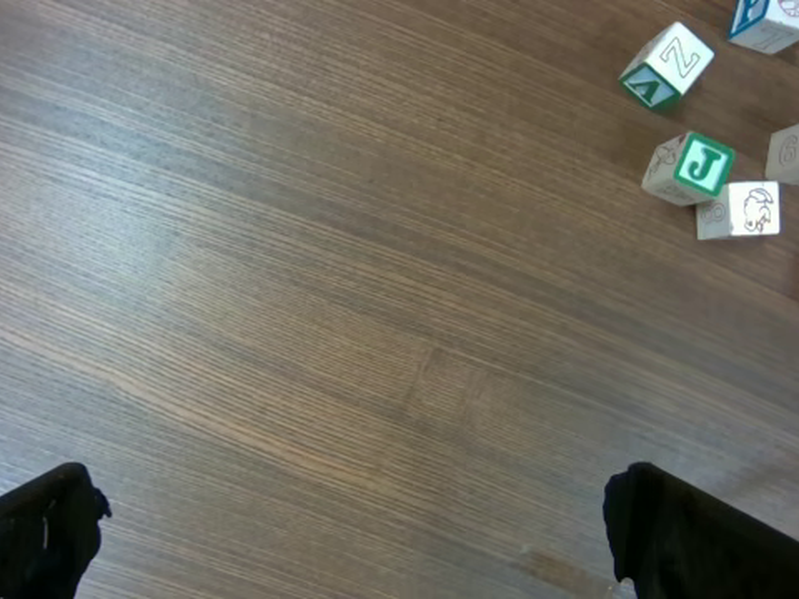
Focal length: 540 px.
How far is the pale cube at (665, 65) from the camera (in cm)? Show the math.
Real size ~ 3.3 cm
Opposite edges: (647, 47), (688, 88)
Size in pixels = sqrt((688 - 647)**2 + (88 - 47)**2) = 58 px
Depth = focal length * real size / size in pixels = 540 * 3.3 / 58 = 30.7 cm
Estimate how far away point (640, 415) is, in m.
0.335
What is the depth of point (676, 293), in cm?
33.7
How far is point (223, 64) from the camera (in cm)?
31.5
